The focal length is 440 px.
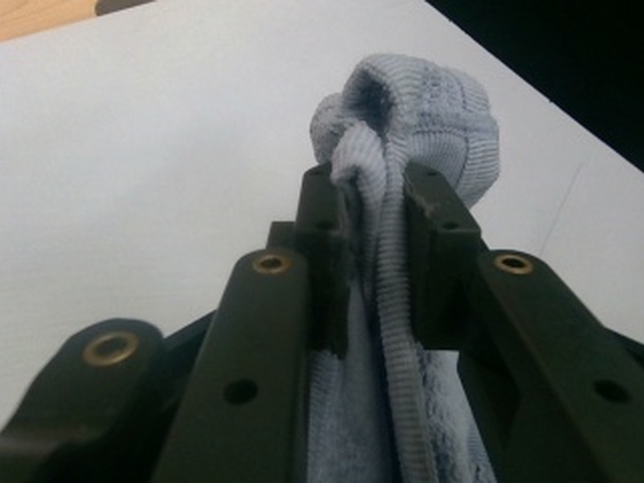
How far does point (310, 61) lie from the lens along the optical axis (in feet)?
1.019

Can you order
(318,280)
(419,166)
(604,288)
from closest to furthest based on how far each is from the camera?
(318,280)
(419,166)
(604,288)

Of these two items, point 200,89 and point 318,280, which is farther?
point 200,89

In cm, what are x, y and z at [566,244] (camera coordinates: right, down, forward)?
(17.4, 0.2, 30.3)

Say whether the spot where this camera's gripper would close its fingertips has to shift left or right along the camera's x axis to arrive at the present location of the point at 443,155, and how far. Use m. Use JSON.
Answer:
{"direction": "right", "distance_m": 0.023}

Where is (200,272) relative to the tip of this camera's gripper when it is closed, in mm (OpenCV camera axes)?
(-64, 19, 94)

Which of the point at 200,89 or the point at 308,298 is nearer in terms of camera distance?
the point at 308,298

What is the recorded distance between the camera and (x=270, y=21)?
31.8 centimetres

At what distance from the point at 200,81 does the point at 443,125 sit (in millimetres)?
197

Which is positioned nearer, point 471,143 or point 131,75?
point 471,143

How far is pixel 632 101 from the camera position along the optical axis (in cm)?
80.1

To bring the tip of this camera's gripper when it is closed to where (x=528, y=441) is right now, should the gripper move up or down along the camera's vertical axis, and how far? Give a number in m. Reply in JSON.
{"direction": "down", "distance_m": 0.033}

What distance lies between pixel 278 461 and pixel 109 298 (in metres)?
0.160

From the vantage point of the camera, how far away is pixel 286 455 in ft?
0.151

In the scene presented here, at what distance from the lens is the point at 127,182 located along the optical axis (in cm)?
21.3

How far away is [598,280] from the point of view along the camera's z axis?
29.5cm

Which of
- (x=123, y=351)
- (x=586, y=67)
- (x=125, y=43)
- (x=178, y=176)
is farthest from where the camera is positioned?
(x=586, y=67)

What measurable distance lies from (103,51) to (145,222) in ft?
0.378

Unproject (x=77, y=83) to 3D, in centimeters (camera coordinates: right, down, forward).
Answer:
(-12.8, -8.3, 23.2)

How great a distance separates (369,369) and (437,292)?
25mm

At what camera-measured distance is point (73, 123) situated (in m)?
0.219

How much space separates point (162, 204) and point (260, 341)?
6.66 inches

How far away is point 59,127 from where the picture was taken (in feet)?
0.707

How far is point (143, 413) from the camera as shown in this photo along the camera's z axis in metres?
0.058

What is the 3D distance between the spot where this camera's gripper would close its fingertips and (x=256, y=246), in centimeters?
11.9

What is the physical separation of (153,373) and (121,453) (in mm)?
11

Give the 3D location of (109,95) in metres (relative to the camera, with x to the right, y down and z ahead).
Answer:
(-0.113, -0.078, 0.235)
